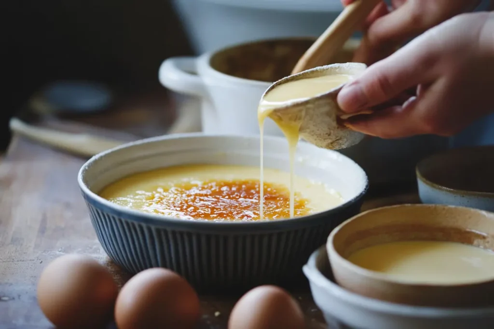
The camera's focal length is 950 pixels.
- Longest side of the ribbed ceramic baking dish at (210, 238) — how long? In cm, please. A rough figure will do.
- About 19 cm.
